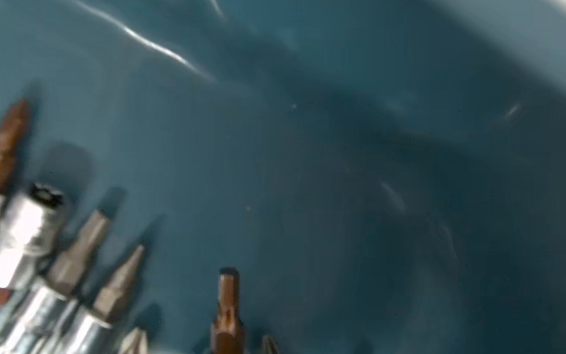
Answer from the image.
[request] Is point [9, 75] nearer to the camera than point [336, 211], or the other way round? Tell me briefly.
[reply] Pretty sure it's point [9, 75].
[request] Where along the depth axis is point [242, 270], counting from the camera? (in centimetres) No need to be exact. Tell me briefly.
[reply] Roughly 11 cm.
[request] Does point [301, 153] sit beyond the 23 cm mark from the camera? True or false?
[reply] False
